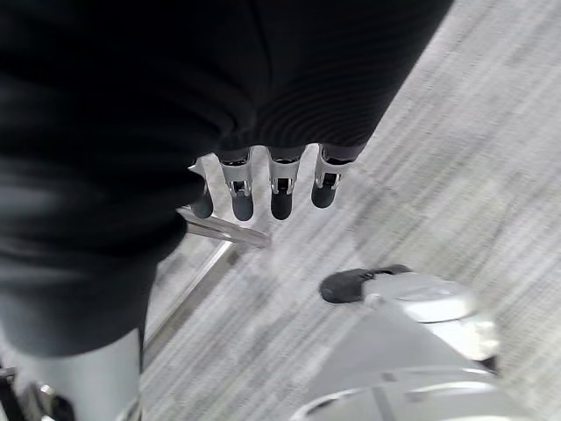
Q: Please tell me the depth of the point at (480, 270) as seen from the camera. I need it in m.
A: 0.518 m
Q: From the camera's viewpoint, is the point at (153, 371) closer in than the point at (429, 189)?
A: No
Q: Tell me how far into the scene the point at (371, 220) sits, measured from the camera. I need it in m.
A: 0.587 m
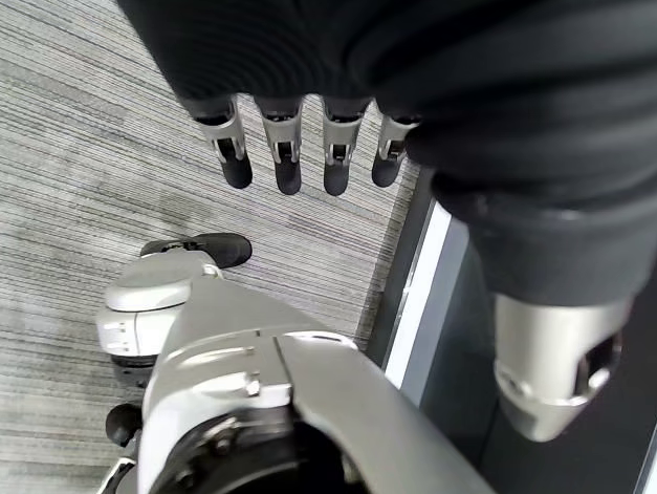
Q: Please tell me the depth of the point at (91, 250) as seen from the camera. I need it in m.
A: 0.530 m
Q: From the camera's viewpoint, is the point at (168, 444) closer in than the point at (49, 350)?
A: Yes
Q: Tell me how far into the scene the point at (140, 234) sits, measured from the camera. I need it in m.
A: 0.554 m
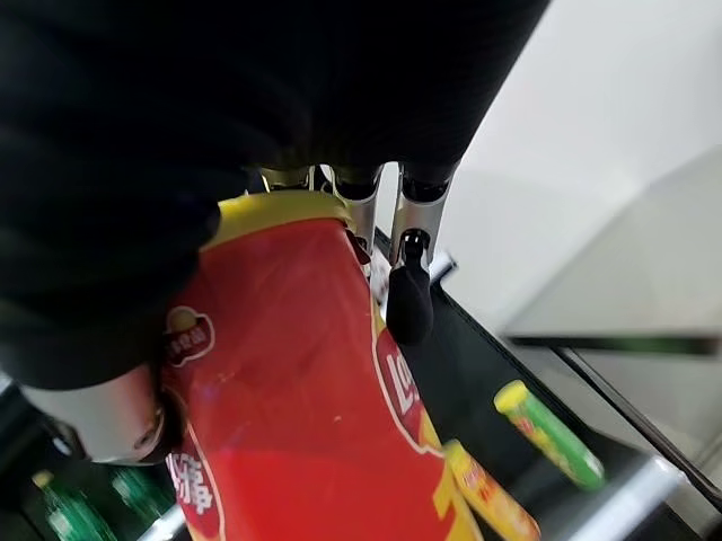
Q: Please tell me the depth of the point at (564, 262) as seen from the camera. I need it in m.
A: 0.842 m
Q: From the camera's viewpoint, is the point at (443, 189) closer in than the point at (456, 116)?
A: No
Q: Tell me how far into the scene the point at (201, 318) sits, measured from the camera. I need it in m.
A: 0.081 m
